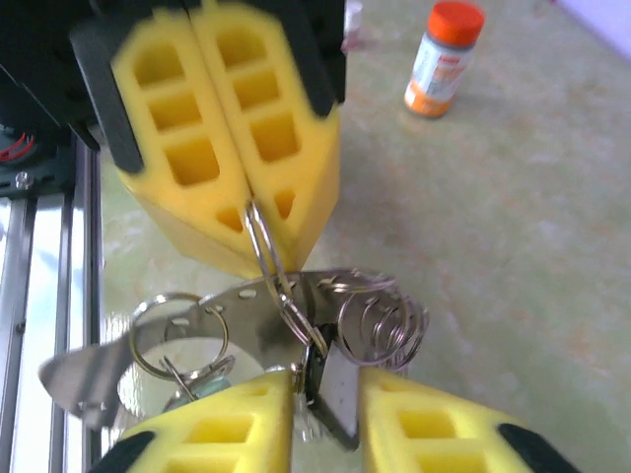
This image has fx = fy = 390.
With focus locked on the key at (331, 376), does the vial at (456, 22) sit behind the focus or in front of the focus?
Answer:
behind the focus
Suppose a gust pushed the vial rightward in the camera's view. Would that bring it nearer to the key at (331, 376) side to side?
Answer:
no
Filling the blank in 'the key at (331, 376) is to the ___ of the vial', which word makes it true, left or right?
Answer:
left
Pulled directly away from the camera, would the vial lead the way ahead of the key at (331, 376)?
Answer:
yes
